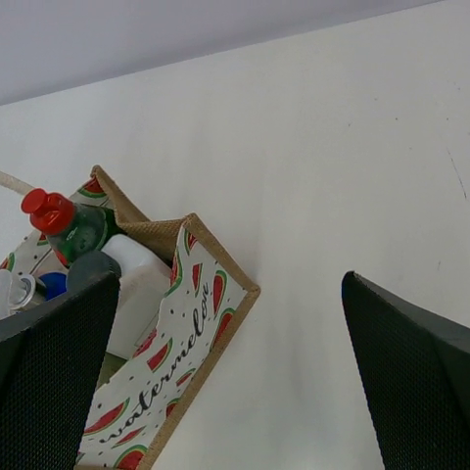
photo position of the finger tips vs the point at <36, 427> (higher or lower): Higher
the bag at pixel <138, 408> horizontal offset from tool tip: Left 7.1 centimeters
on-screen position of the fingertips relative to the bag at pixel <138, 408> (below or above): Above
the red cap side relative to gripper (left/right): Left
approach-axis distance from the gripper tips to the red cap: 10.1 centimeters
